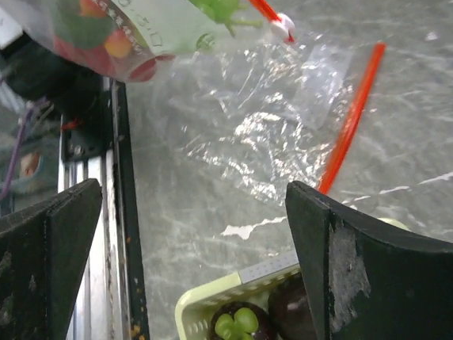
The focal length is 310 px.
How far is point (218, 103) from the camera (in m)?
0.439
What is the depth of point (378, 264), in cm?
7.0
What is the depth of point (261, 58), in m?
0.454
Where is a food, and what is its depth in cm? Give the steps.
Pixel: (239, 320)
Edges: (211, 320), (269, 320)
Size in pixels = 269 − 211 = 58 px
Real size ≈ 5.3 cm
Depth = focal length × real size ÷ size in pixels = 310 × 5.3 ÷ 58 = 28.3 cm
